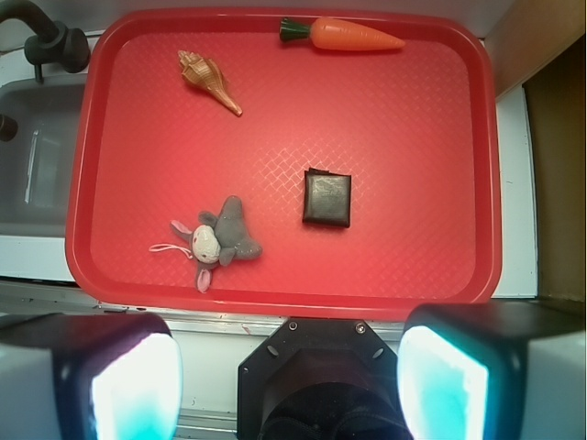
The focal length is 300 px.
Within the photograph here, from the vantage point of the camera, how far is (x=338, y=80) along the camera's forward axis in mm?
309

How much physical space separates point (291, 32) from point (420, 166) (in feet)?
0.619

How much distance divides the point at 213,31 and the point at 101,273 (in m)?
0.281

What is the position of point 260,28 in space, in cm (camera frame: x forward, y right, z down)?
(31.3, -1.9, -20.8)

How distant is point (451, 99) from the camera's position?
0.999 feet

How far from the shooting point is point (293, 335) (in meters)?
0.274

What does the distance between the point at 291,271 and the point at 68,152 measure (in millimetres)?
278

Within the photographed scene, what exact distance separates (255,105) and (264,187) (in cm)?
8.6

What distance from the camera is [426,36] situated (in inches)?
12.04

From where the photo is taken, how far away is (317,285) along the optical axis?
0.292 meters

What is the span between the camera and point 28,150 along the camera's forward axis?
32.5cm

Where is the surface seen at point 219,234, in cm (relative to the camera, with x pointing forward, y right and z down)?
(27.5, -5.4, 0.9)

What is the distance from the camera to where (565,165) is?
26.6cm

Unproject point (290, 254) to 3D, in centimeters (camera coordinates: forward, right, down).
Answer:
(29.5, 1.1, 2.9)

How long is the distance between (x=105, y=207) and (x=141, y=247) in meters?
0.057

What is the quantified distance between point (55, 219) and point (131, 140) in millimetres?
122

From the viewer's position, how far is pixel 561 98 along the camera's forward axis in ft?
0.857

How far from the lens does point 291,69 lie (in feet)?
1.021
